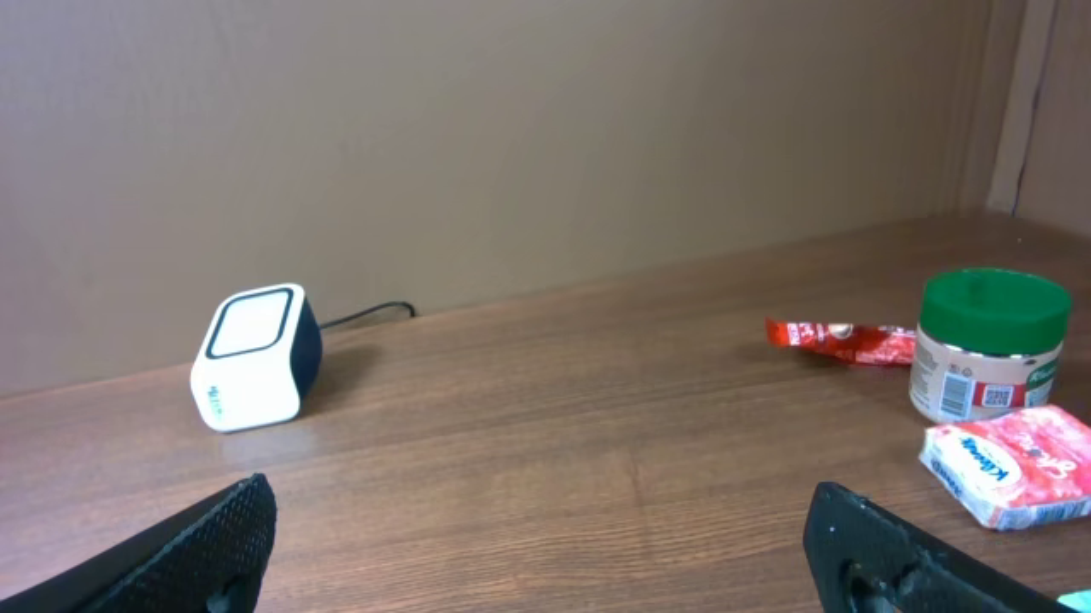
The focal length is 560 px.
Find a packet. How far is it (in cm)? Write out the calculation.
Position in the image: (1010, 462)
Opposite edges: (1000, 417), (1021, 529)
Apparent size = sqrt((1021 - 1000)**2 + (529 - 417)**2) = 114 px
Actual size ~ 6.1 cm
Distance = focal length * actual size / apparent size = 560 * 6.1 / 114 = 30.0 cm
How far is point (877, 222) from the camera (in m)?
0.634
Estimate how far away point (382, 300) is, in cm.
63.1
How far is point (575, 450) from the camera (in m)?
0.389
